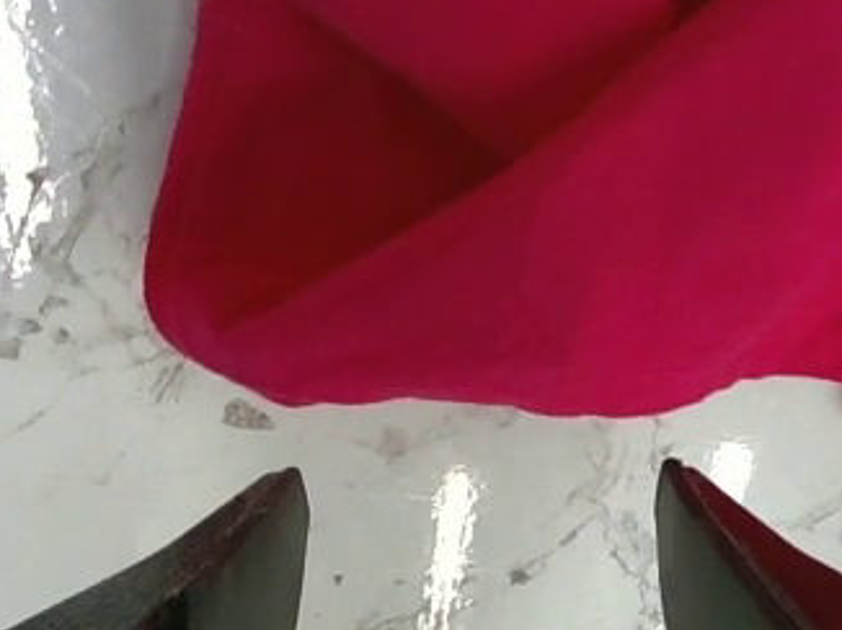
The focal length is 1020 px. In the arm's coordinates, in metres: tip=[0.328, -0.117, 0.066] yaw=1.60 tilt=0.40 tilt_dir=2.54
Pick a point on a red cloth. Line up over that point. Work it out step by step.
Red cloth: pixel (636, 76)
Spot straight below the gripper: (437, 391)
Gap right in the image ≈ 0.031 m
Gap up in the image ≈ 0.052 m
Image right, in the arm's axes = (cos(yaw), sin(yaw)) = (cos(1.60), sin(1.60)) = (-0.029, 1.000)
Image up, in the arm's axes = (-sin(yaw), cos(yaw)) = (-1.000, -0.029)
Move = gap right × image right + gap up × image up = 0.031 × (-0.029, 1.000) + 0.052 × (-1.000, -0.029) = (-0.053, 0.029) m
New position = tip + move = (0.328, -0.117) + (-0.053, 0.029) = (0.275, -0.088) m
Length of the move = √((-0.053)² + 0.029²) = 0.060 m
Lined up before moving (within 0.02 m)? 0.060 ≥ 0.02, so no
